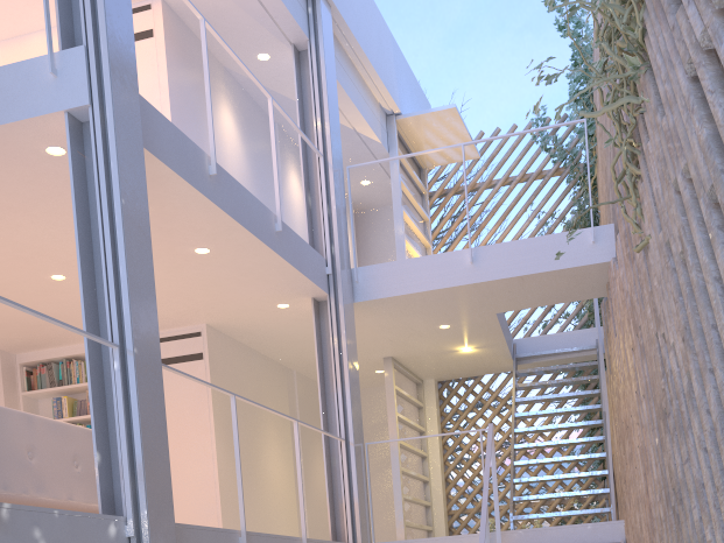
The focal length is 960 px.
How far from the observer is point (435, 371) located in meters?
6.34

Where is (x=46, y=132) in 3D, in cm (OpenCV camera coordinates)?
(-93, -37, 327)

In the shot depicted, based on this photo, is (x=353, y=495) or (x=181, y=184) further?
(x=353, y=495)

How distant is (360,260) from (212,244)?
2.86 m

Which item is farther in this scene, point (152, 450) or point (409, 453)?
point (409, 453)

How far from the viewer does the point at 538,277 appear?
4.74 m

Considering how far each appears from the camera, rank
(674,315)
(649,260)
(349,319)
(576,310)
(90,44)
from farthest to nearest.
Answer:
(576,310)
(349,319)
(90,44)
(649,260)
(674,315)

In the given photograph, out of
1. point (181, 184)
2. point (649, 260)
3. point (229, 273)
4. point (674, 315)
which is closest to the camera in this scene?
point (674, 315)

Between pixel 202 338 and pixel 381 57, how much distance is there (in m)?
1.97

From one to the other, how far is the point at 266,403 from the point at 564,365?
1.84m

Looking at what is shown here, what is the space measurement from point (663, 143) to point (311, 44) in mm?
3274

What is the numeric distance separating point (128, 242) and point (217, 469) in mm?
2125

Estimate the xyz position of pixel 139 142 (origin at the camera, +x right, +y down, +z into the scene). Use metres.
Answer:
(-0.65, -0.34, 3.21)

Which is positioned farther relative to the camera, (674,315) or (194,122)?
(194,122)

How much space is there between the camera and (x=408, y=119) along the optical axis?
634 centimetres

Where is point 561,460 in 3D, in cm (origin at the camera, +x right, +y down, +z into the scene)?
(108, 96, 519)

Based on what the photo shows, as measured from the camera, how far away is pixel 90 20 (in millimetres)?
3204

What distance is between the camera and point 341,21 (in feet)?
18.0

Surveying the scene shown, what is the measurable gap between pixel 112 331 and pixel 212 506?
2.12m

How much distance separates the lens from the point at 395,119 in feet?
20.8

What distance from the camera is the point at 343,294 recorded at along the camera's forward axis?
4.79 metres

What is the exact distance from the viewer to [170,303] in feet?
15.7

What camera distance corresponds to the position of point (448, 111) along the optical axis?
6275 mm
